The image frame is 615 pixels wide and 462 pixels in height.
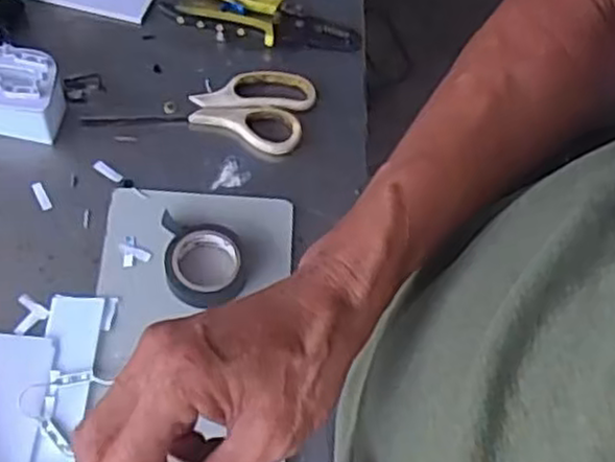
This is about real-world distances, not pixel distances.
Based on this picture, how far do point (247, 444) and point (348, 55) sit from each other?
1.436 feet

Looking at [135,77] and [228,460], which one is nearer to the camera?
[228,460]

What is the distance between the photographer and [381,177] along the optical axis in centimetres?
35.8

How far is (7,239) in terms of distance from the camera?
55.1cm

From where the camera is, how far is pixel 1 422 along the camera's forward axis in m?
0.478

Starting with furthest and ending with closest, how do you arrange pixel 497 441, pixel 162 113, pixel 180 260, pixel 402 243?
pixel 162 113 > pixel 180 260 > pixel 402 243 > pixel 497 441

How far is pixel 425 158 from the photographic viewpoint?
354 millimetres

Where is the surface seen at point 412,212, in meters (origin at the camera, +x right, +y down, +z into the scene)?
(0.047, -0.008, 0.343)

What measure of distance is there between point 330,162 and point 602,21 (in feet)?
0.897

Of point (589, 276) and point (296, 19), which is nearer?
point (589, 276)

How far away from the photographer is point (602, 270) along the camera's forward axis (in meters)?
0.291

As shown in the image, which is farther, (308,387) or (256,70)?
(256,70)

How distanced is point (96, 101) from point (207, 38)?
112 mm

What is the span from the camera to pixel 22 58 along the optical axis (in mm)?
571

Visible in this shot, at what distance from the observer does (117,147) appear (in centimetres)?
59.9

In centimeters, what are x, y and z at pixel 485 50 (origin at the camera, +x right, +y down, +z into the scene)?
(8.7, -8.9, 38.0)

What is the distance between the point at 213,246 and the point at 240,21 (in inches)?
8.73

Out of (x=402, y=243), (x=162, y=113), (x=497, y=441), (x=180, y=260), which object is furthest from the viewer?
(x=162, y=113)

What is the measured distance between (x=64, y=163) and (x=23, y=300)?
121 millimetres

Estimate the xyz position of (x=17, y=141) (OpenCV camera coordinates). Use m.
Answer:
(-0.233, -0.072, 0.592)

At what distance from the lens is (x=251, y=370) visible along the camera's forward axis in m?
0.296

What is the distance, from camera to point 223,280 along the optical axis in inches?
21.16

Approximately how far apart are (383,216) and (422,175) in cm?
2.8
